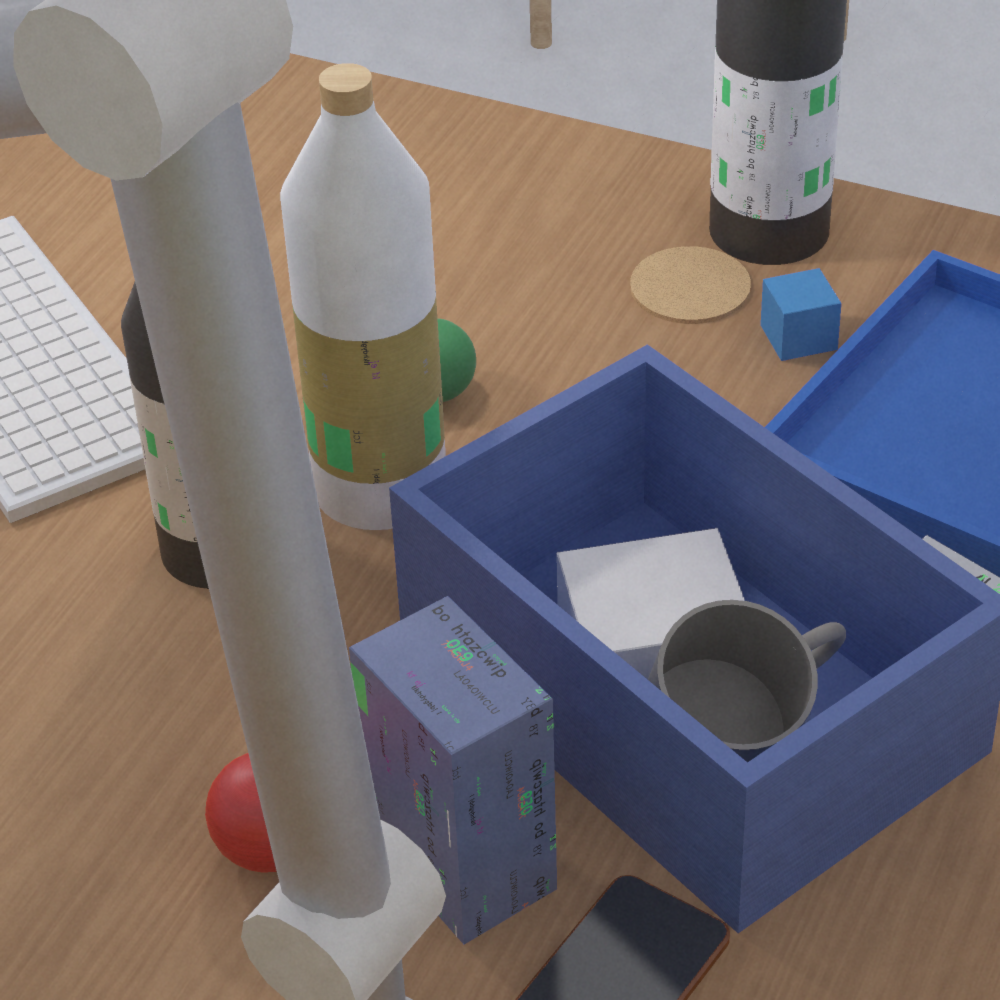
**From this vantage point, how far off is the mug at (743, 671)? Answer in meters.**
1.39 m

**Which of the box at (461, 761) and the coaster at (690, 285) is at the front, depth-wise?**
the box

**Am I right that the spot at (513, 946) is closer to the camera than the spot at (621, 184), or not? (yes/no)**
yes

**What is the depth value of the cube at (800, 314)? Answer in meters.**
1.64 m

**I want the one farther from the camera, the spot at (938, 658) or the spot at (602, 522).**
the spot at (602, 522)

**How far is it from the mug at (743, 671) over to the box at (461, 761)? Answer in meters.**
0.24 m

